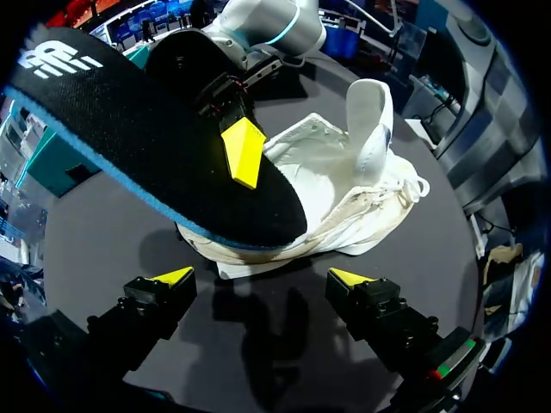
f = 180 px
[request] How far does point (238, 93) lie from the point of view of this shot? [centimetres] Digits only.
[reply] 12.3
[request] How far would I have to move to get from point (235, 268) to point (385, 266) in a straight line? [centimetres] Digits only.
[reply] 18.1
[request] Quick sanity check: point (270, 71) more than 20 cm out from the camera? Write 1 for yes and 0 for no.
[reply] 0
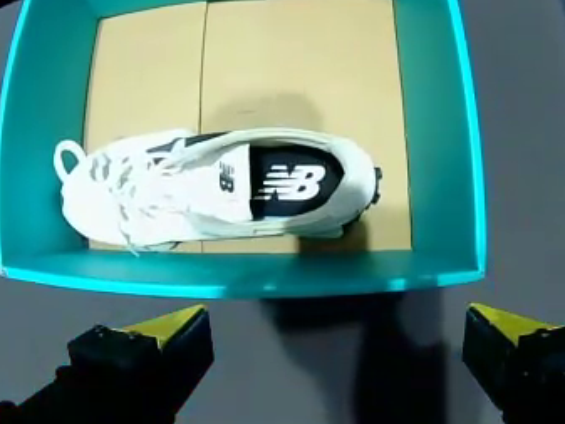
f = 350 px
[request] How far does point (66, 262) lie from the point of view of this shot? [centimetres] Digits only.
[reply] 26.8
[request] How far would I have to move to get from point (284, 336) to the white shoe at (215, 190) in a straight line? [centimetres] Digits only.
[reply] 18.0
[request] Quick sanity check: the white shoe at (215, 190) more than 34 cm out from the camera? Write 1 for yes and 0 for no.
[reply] 0
